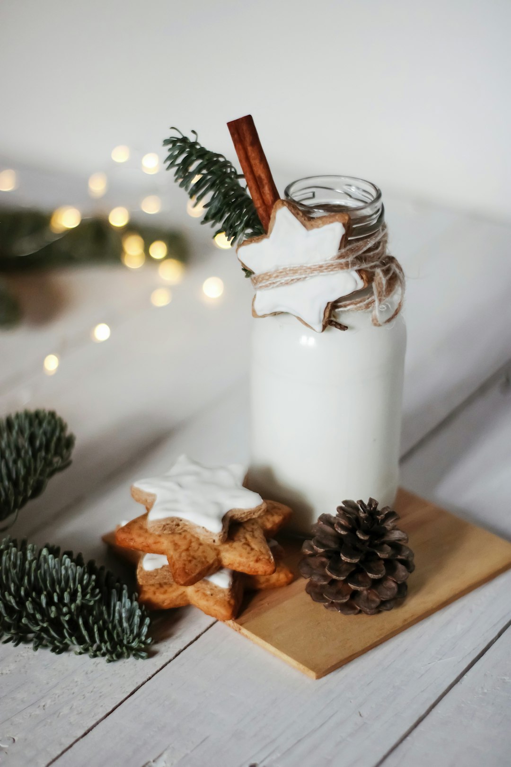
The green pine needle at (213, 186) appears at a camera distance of 511 millimeters.
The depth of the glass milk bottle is 514 millimeters.
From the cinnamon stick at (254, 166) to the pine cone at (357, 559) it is 179 millimeters.
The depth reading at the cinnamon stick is 502 millimeters.
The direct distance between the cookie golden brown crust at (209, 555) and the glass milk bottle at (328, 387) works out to 94 millimeters.
